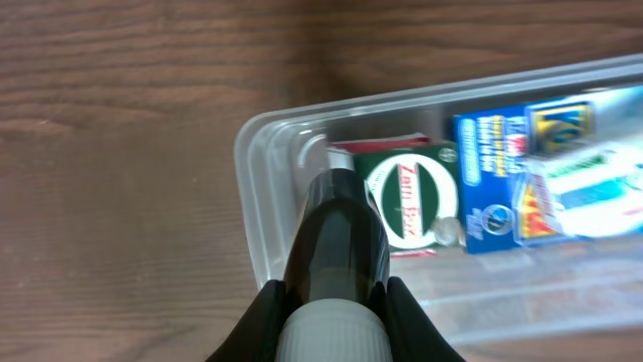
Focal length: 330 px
Does the gap between the lens and the blue-and-white flat box at x=492, y=181 exceed 56 cm?
No
how far away is the pale cap at x=335, y=334 from the camera in this shot
(Unit: centimetres) Number only.
6.6
Under 40 cm from the camera, pixel x=185, y=121?
Yes
which is nearer, pixel x=205, y=329 or the green-and-white packet at x=412, y=206
green-and-white packet at x=412, y=206
Compare the depth of pixel x=22, y=278 and pixel x=422, y=176; which is closer to the camera?
pixel x=422, y=176
What depth does the camera see pixel x=191, y=206 at? (Unit: centimetres) Number only.
26.7
